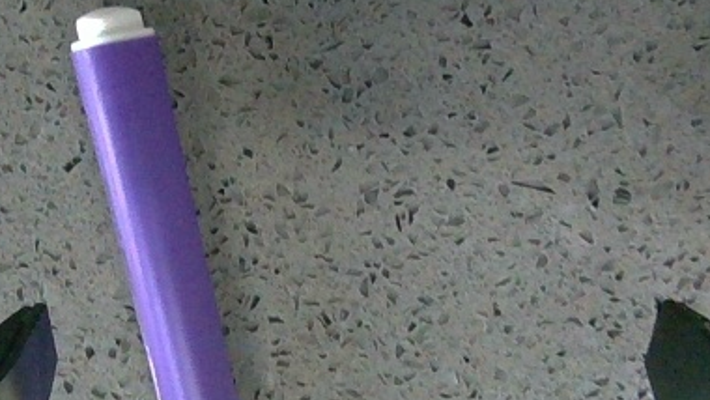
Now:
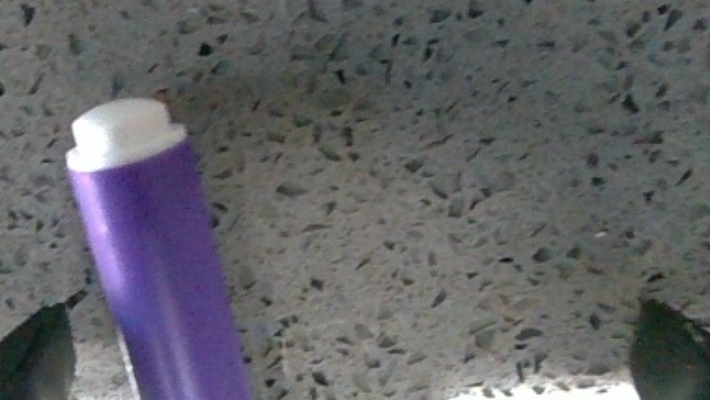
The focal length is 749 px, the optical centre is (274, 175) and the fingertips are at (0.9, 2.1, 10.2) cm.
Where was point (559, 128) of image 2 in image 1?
[418, 37]
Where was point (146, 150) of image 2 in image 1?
[127, 36]
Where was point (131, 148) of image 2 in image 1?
[117, 34]
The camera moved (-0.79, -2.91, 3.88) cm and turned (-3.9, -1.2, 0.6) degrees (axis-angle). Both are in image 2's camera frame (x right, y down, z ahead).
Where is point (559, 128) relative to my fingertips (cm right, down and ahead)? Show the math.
Same point in image 1: (418, 37)
Lens distortion: small
Without the rotation = (418, 37) rotated by (3.9, 1.2, -0.6) degrees = (435, -19)
Shift in y = -19 - 128 = -147 px
Pixels from centre = -19 - 175 = -194 px
Depth = (focal length * move down - pixels from centre * move ahead) / shift = (749 * (-2.91) - (-194) * 3.88) / (-147) = (-2179.59 - (-752.72)) / (-147) = -1426.87 / (-147) = 9.7 cm
Right of the camera = (x - centre x) * depth / focal length = (559 - 274) * 9.7 / 749 = 3.7 cm
Down from the camera = (y - centre y) * depth / focal length = (128 - 175) * 9.7 / 749 = -0.6 cm
Offset = (right, down, depth) - fingertips = (3.7, -0.6, 9.7) - (0.9, 2.1, 10.2) = (2.8, -2.7, -0.5) cm
Between the fingers? no
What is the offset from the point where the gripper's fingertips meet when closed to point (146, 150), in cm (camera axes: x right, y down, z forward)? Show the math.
Same point in image 1: (127, 36)
Lens distortion: small
Without the rotation = (127, 36) rotated by (3.9, 1.2, -0.6) degrees = (139, -15)
Shift in y = -15 - 150 = -165 px
Pixels from centre = -15 - 175 = -190 px
Depth = (focal length * move down - pixels from centre * move ahead) / shift = (749 * (-2.91) - (-190) * 3.88) / (-165) = (-2179.59 - (-737.2)) / (-165) = -1442.39 / (-165) = 8.7 cm
Right of the camera = (x - centre x) * depth / focal length = (146 - 274) * 8.7 / 749 = -1.5 cm
Down from the camera = (y - centre y) * depth / focal length = (150 - 175) * 8.7 / 749 = -0.3 cm
Offset = (right, down, depth) - fingertips = (-1.5, -0.3, 8.7) - (0.9, 2.1, 10.2) = (-2.4, -2.4, -1.5) cm
Between the fingers? no
